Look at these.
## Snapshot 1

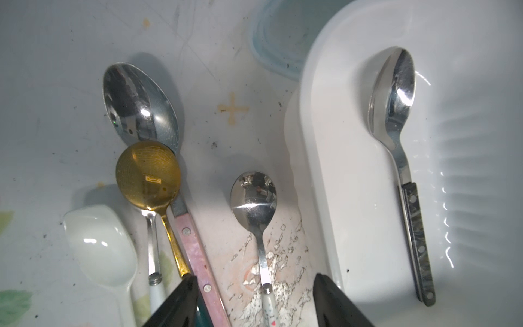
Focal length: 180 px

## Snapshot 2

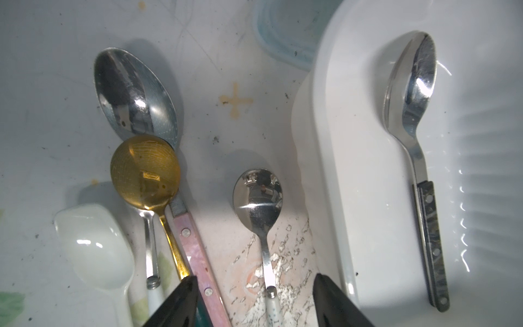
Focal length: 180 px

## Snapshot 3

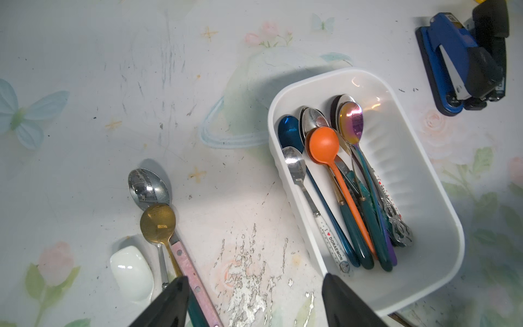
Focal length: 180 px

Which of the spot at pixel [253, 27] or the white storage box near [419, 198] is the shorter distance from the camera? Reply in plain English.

The spot at pixel [253, 27] and the white storage box near [419, 198] differ in depth, and the closer of them is the white storage box near [419, 198].

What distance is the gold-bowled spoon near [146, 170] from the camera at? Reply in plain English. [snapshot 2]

Seen from the camera, the gold-bowled spoon near [146, 170] lies at a depth of 11.5 cm.

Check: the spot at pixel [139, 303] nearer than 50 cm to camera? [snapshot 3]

Yes

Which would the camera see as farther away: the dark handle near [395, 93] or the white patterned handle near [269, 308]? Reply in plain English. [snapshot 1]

Depth comparison of the dark handle near [395, 93] and the white patterned handle near [269, 308]: the farther is the white patterned handle.

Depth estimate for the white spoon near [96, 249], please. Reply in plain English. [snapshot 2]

The image puts the white spoon near [96, 249] at a depth of 11.9 cm.

